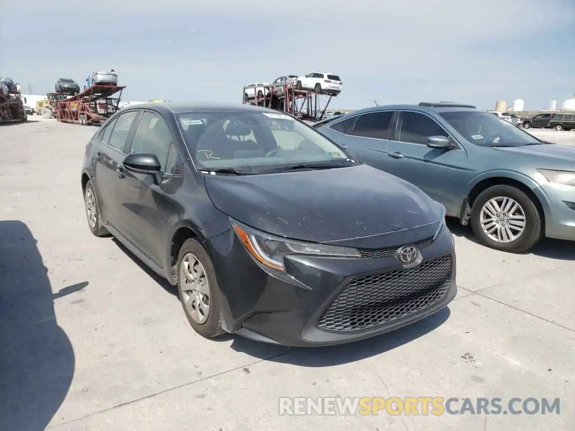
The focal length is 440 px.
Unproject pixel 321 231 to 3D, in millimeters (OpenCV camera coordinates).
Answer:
(194, 91, 2547)

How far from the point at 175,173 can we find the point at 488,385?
2.47 metres

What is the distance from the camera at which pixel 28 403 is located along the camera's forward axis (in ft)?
7.78

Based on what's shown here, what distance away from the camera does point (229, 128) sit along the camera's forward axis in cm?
365

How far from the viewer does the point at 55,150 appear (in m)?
14.4

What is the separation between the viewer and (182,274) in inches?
123

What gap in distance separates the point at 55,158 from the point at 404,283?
12.0m

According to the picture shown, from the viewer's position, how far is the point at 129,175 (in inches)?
152

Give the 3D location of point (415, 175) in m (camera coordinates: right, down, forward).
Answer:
(1.60, -0.50, 5.58)

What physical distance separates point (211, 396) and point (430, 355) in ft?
4.62

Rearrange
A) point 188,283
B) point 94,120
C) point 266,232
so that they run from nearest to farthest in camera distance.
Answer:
point 266,232 < point 188,283 < point 94,120

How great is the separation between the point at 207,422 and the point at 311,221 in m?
1.21

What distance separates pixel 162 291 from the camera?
3.78 m

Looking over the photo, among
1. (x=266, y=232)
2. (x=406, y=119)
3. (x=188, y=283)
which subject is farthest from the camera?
(x=406, y=119)

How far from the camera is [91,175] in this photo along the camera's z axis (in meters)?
4.90

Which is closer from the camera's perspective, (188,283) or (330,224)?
(330,224)

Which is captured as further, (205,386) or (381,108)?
(381,108)

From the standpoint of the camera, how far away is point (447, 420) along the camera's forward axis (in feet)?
7.61

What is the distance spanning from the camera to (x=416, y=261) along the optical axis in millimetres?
2670

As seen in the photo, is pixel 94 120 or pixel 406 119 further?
pixel 94 120

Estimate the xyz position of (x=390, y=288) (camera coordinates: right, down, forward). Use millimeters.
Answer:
(610, 432, 2633)

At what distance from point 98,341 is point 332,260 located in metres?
1.72

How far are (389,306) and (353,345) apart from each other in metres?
0.48
